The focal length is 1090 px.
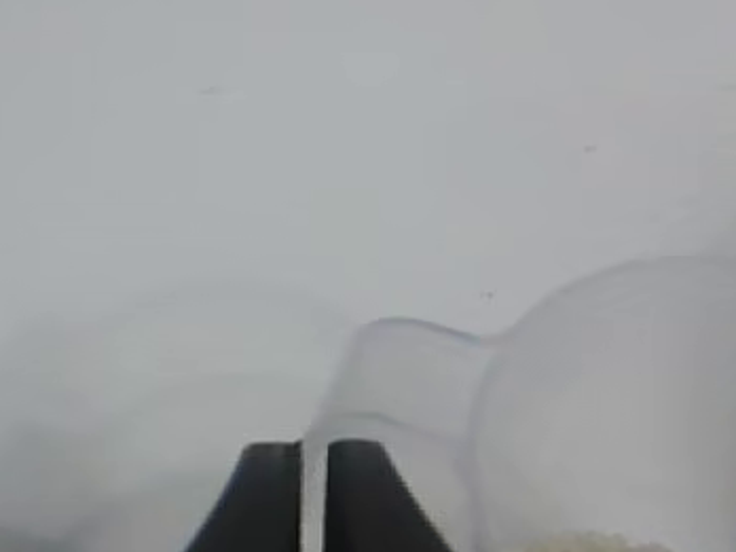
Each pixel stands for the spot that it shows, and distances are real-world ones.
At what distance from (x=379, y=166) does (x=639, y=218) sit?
0.063 metres

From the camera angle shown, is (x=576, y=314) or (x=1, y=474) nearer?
(x=1, y=474)

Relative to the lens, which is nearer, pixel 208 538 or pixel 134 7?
pixel 208 538

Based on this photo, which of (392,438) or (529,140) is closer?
(392,438)

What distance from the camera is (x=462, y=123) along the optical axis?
28.0 centimetres

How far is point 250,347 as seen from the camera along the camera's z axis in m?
0.215

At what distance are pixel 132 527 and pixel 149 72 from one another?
0.135 m

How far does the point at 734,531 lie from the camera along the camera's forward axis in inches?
8.78

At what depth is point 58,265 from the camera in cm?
22.5

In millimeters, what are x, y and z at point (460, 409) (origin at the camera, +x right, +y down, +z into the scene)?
(18, 26, 215)

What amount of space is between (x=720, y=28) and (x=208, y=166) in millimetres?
171

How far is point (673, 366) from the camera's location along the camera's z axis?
23.3cm

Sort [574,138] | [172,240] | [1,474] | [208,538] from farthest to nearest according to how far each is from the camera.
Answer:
1. [574,138]
2. [172,240]
3. [1,474]
4. [208,538]

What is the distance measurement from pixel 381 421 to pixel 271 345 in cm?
2.7

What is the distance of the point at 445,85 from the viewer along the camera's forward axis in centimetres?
29.2

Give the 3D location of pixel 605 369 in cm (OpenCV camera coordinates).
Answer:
(5.0, 1.9, 23.0)

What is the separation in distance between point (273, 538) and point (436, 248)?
152 millimetres

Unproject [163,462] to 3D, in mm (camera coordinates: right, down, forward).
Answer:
(-37, 34, 196)

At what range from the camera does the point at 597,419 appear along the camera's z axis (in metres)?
0.222

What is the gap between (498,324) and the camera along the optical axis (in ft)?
0.756

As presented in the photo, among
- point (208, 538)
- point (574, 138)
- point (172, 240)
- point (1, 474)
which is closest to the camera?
point (208, 538)

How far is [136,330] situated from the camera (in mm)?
215

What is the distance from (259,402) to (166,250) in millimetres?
45
